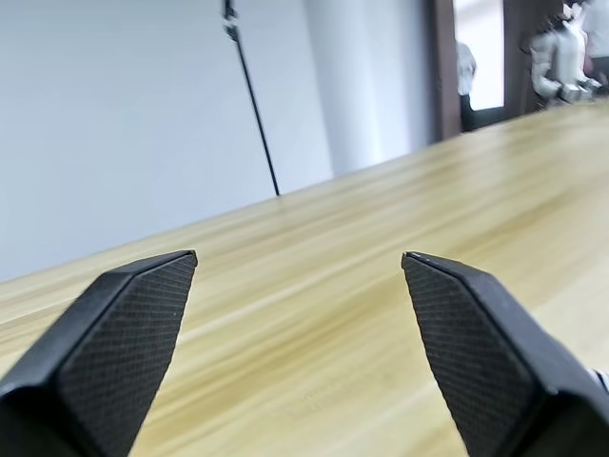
### If I'm looking through this camera, how far away is the surface at (584, 369)? Reply in plain English.
Somewhere near 46 millimeters.

### If I'm looking through this camera, how far away is the surface at (467, 325)? Reply in plain English.
Somewhere near 64 millimeters.

### If I'm looking through this camera, how far away is the surface at (425, 319)? Reply in plain English.
Somewhere near 86 millimeters.

### If I'm looking through this camera, how far away is the surface at (422, 316)? Reply in plain English.
Somewhere near 90 millimeters.

### If I'm looking through this camera, how far away is the surface at (149, 305)? Reply in plain English.
Somewhere near 72 millimeters.

### If I'm looking through this camera, how far away is the surface at (87, 305)? Reply in plain English.
Somewhere near 60 millimeters.

